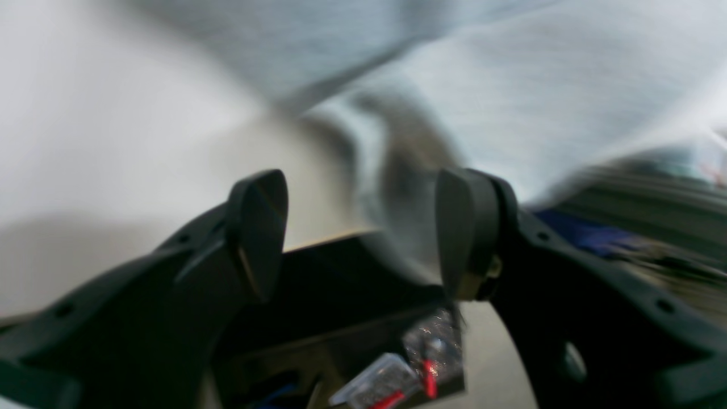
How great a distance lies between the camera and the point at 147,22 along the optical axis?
16.4cm

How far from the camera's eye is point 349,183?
0.201m

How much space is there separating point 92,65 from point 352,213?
166 mm

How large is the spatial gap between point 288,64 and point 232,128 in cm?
5.0

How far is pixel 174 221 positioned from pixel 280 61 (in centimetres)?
11.7

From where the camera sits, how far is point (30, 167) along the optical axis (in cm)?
17.0

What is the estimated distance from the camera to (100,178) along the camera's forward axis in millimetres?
177

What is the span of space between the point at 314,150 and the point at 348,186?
0.031 metres

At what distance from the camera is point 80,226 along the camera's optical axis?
0.181 m

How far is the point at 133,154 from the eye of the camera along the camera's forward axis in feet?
0.581

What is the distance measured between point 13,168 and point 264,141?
0.138 m

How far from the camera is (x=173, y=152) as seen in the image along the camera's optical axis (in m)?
0.181

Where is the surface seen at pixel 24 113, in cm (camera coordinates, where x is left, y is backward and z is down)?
(18.8, -16.3, -5.1)

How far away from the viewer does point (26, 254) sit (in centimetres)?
17.9

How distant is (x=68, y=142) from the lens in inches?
6.70

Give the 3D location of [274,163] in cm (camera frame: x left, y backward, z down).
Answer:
(5.9, -19.2, -2.7)

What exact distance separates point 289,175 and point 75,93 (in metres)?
0.121

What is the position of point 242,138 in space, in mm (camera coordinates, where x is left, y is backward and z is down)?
(77, -186, -42)
